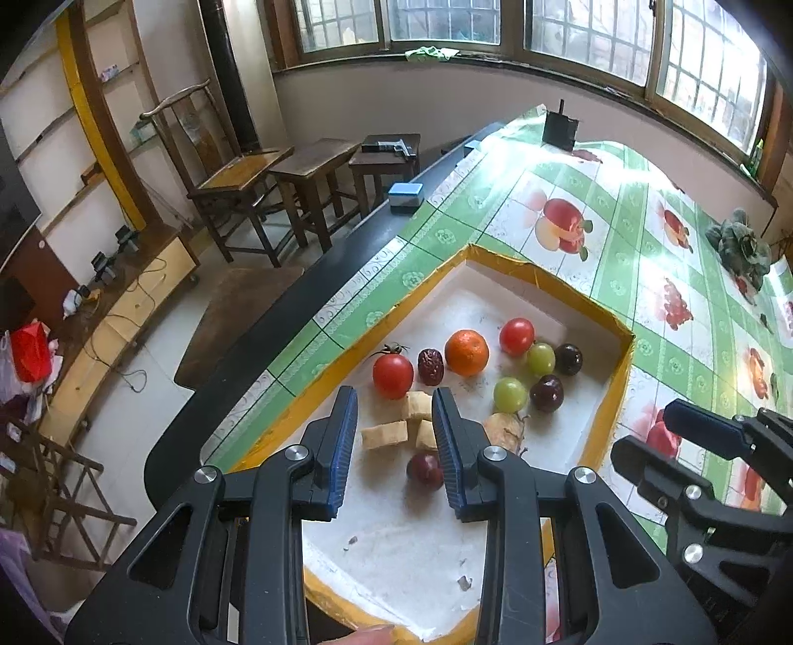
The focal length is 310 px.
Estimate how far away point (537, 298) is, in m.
0.270
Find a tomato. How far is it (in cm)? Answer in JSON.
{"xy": [516, 337], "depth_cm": 23.4}
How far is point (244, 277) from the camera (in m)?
0.761
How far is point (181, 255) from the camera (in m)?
1.272
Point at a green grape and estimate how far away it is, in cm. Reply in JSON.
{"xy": [510, 395], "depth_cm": 21.0}
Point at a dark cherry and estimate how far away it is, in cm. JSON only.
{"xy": [546, 393], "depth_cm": 20.8}
